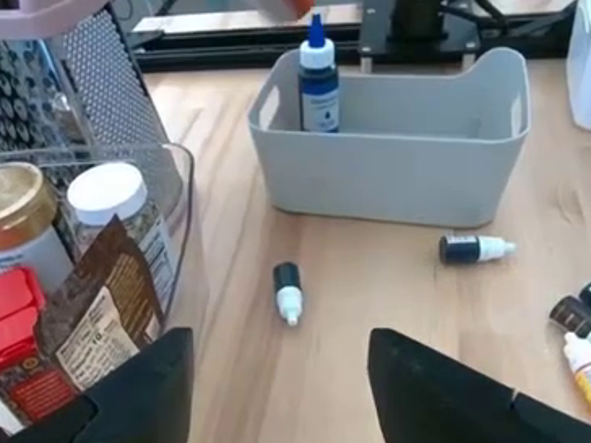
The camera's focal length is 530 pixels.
Input: Would a small move of the gripper to the camera's left take it farther from the gold-lidded jar?
(A) no (B) yes
Output: A
Input: Suppose the image is mirrored so that its top and bottom trade places. Is the gold-lidded jar then on the left or right side?
(A) right (B) left
Output: B
